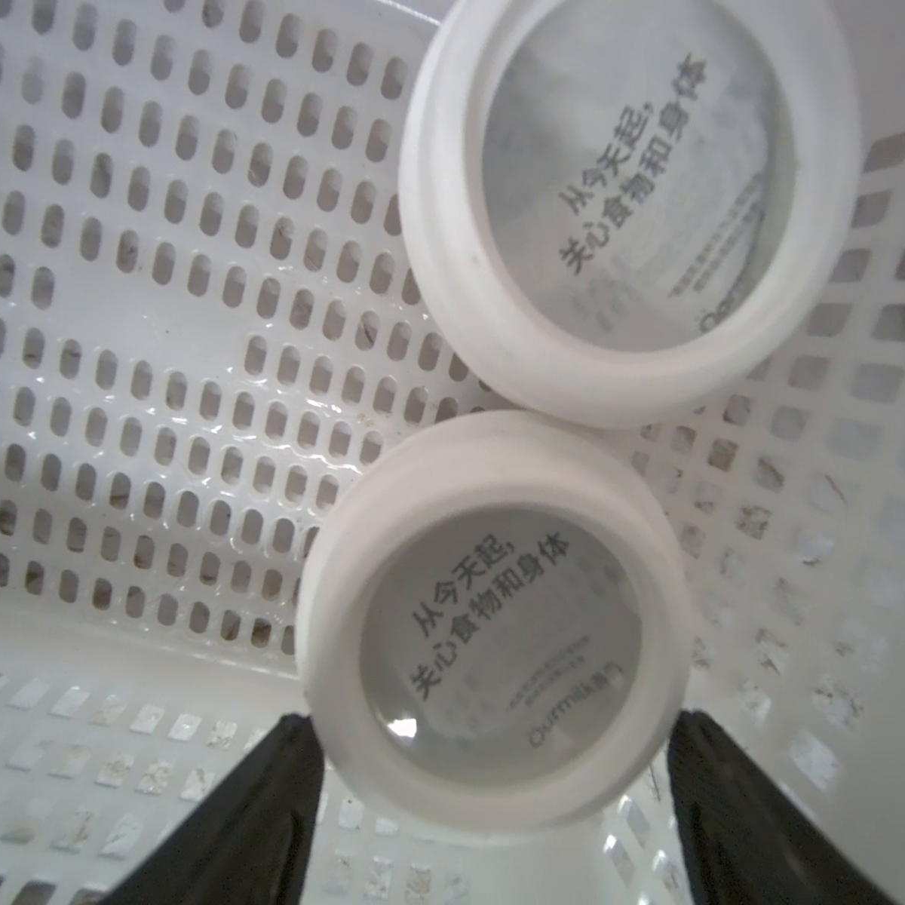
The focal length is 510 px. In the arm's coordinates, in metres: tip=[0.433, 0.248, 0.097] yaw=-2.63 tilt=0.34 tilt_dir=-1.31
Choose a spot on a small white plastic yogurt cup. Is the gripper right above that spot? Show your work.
Small white plastic yogurt cup: at (667, 246)
Where the gripper would land: (482, 591)
Gap right in the picture ≈ 0.024 m
Gap up in the picture ≈ 0.081 m
Picture right, in the arm's axes = (cos(yaw), sin(yaw)) = (cos(-2.63), sin(-2.63)) = (-0.872, -0.490)
Picture up, in the arm's axes = (-sin(yaw), cos(yaw)) = (0.490, -0.872)
Move = gap right · picture right + gap up · picture up = 0.024 · (-0.872, -0.490) + 0.081 · (0.490, -0.872) = (0.019, -0.082) m
Goal = tip + move = (0.433, 0.248) + (0.019, -0.082) = (0.452, 0.166) m
Length of the move = √(0.019² + (-0.082)²) = 0.084 m
Lined up (within 0.02 m)? 0.084 ≥ 0.02, so no
